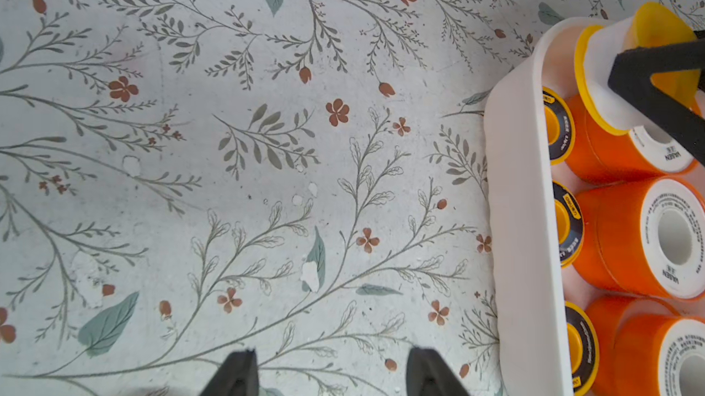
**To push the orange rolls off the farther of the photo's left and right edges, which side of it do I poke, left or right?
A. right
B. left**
A

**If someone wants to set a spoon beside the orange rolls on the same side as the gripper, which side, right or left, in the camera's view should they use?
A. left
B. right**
A

